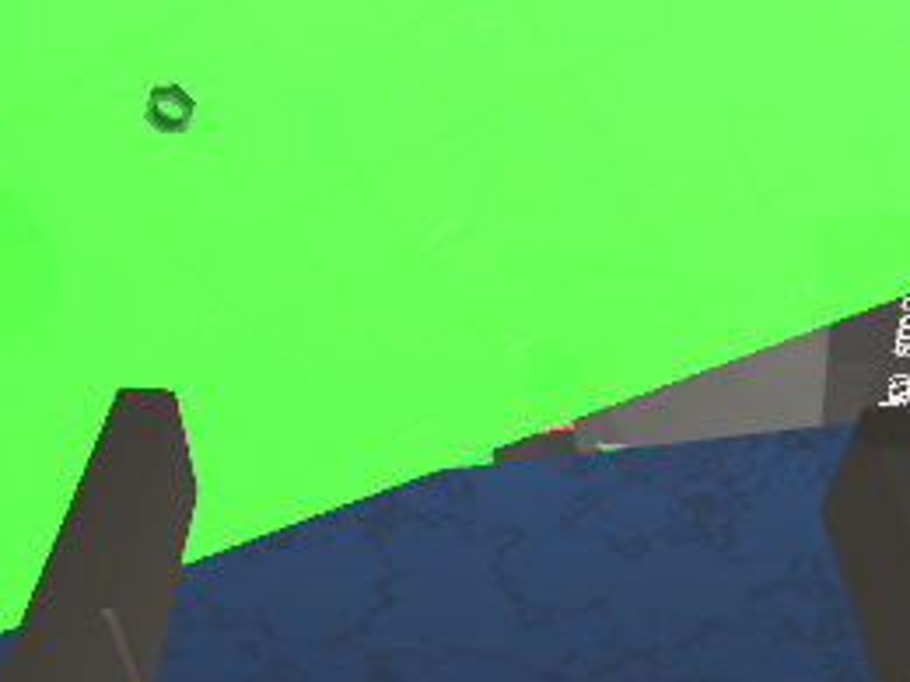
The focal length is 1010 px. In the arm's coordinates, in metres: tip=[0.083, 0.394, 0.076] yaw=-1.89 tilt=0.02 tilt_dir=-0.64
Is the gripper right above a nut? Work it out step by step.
Nut: pixel (169, 120)
Going straight down, the gripper lands at: (490, 26)
Error right in the picture ≈ -0.071 m
Error up in the picture ≈ -0.024 m
Picture right, in the arm's axes = (cos(yaw), sin(yaw)) = (cos(-1.89), sin(-1.89)) = (-0.314, -0.949)
Picture up, in the arm's axes = (-sin(yaw), cos(yaw)) = (0.949, -0.314)
Move = error right × picture right + error up × picture up = -0.071 × (-0.314, -0.949) + (-0.024) × (0.949, -0.314) = (0.000, 0.075) m
Target = tip + move = (0.083, 0.394) + (0.000, 0.075) = (0.083, 0.469) m
Length of the move = √(0.000² + 0.075²) = 0.075 m
Lined up (within 0.02 m)? 0.075 ≥ 0.02, so no
